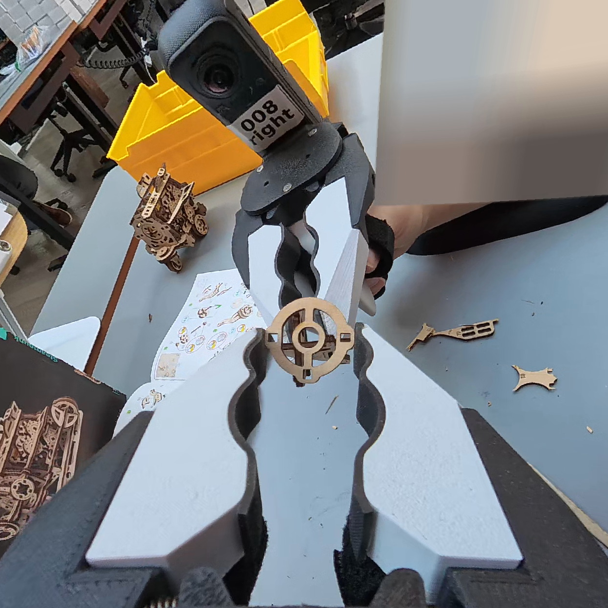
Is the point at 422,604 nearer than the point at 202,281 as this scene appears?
Yes

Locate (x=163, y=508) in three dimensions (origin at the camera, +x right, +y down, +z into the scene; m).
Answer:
(-0.026, 0.038, 0.066)

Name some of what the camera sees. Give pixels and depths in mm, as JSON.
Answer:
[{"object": "round wooden disc", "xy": [308, 342], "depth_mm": 142}, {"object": "built wooden model", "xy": [169, 217], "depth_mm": 501}, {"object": "grey table", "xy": [603, 404], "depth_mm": 229}]

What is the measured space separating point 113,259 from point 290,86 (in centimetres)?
48.2

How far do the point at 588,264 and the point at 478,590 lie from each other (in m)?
0.31

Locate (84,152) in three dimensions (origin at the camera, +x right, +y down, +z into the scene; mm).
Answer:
(-1968, -1300, 3835)

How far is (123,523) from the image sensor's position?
0.209 feet

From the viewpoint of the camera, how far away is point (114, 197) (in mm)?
770

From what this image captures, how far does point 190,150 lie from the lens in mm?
569

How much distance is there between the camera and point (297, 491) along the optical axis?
0.27m

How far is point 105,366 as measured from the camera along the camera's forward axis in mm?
471

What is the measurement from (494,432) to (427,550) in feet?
0.12

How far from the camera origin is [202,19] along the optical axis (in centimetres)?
20.3

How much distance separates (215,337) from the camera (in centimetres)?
40.9

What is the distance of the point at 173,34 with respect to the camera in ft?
0.69

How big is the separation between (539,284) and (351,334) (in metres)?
0.23
